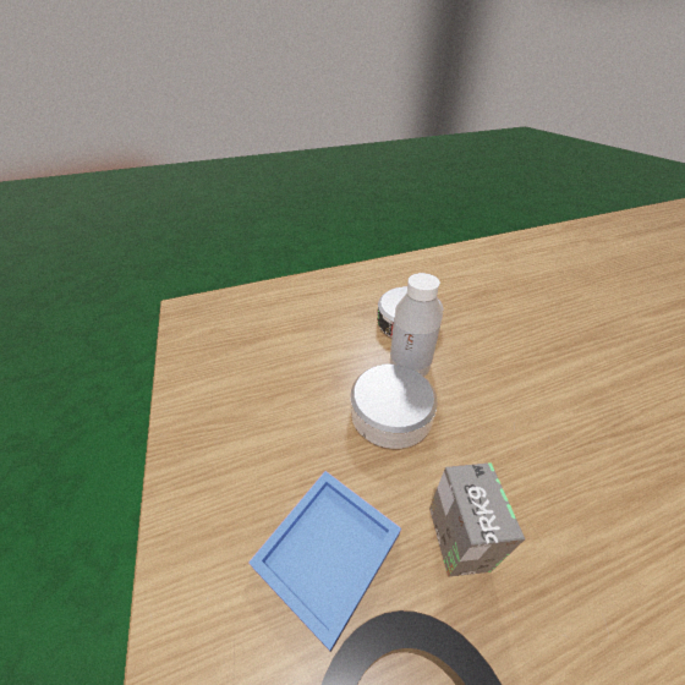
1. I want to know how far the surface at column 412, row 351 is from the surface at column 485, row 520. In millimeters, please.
182
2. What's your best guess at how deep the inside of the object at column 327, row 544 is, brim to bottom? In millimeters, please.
8
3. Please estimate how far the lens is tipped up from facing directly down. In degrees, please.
48
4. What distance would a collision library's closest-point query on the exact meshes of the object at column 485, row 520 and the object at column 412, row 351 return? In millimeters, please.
142
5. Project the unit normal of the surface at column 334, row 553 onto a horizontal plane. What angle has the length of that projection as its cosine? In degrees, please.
90
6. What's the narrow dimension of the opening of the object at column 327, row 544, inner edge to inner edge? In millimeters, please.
63
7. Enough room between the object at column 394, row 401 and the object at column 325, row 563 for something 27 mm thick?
yes
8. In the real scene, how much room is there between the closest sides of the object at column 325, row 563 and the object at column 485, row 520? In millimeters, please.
29
